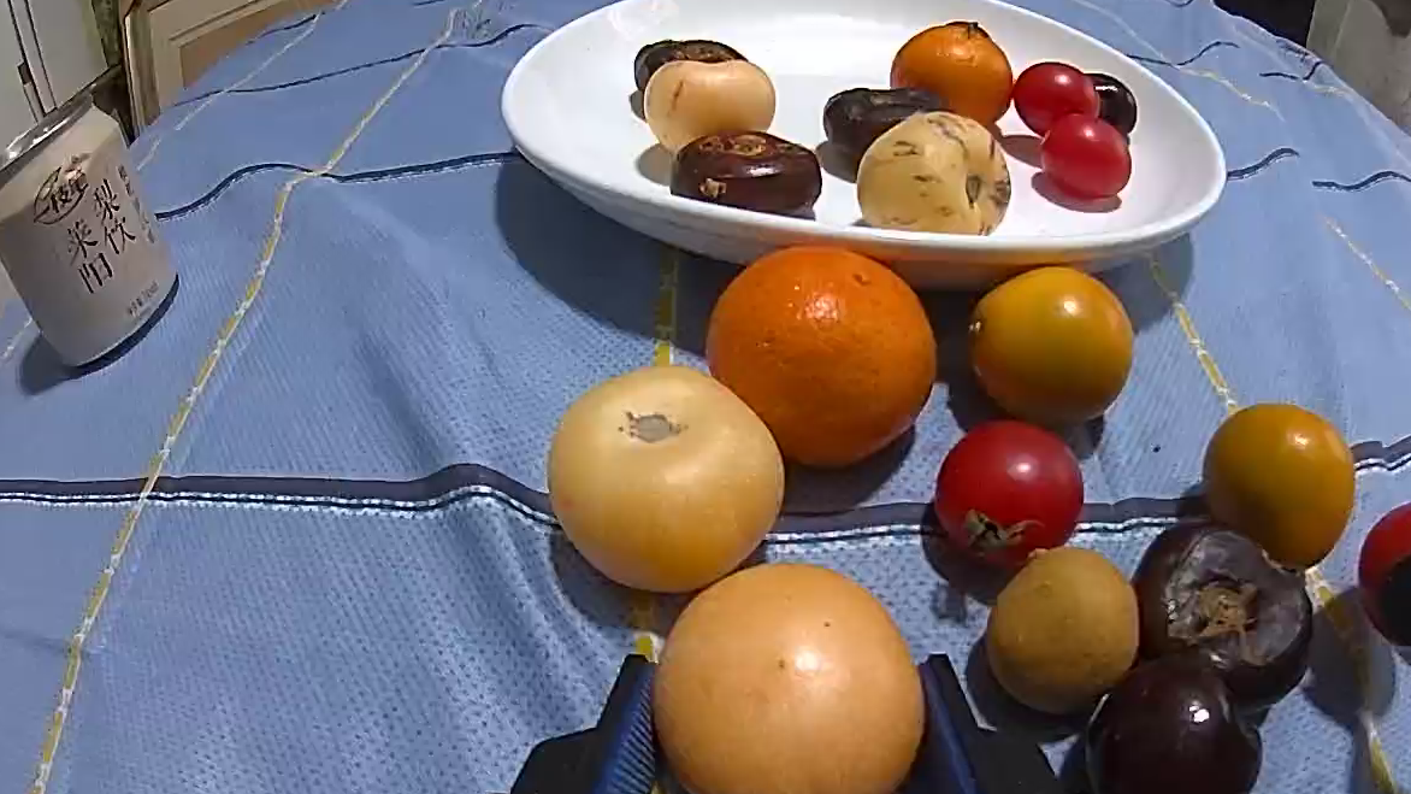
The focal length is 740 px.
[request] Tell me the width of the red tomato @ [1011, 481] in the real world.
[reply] My estimate is 2.8 cm.
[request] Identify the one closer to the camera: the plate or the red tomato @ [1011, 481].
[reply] The red tomato, it seems.
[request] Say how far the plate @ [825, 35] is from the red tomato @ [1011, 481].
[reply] It comes to 27.2 cm.
